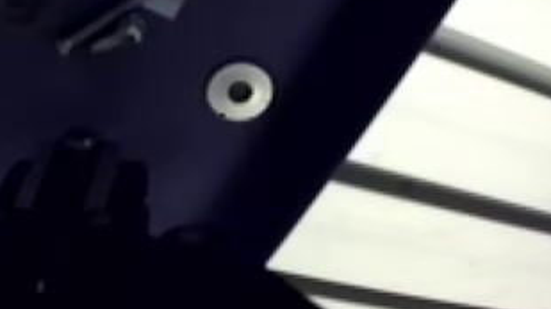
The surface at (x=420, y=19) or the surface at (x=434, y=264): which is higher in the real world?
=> the surface at (x=420, y=19)
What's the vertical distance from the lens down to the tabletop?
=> about 0.167 m
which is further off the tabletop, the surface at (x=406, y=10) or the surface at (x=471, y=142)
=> the surface at (x=406, y=10)
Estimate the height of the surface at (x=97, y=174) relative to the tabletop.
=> about 0.037 m
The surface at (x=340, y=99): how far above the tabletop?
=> about 0.021 m
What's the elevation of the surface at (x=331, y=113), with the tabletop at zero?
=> about 0.020 m
